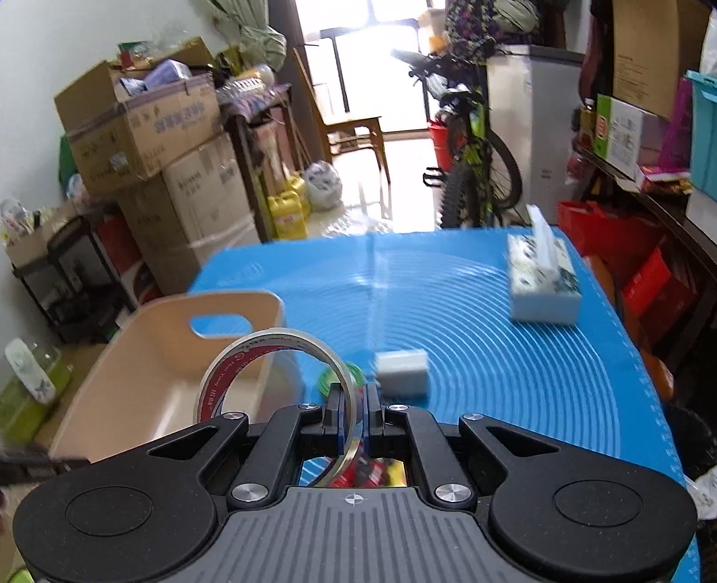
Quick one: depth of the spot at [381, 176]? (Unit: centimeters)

Looks like 222.2 cm.

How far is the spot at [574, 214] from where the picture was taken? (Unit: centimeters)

Approximately 93.2 cm.

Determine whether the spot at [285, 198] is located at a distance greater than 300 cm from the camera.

No

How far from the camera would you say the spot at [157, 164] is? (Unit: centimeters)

The camera is 78.5 cm from the spot at [157, 164].

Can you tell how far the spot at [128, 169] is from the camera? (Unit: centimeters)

Roughly 73.2 cm from the viewpoint.

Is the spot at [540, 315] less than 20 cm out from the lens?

No

